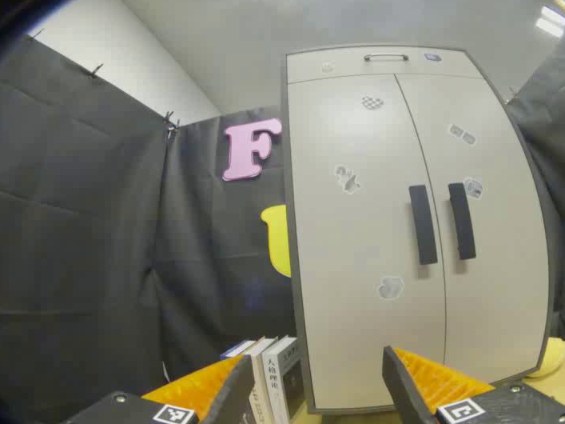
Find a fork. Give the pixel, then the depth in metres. I don't see the fork anywhere in the frame.
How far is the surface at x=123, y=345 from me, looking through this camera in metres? 0.703 m
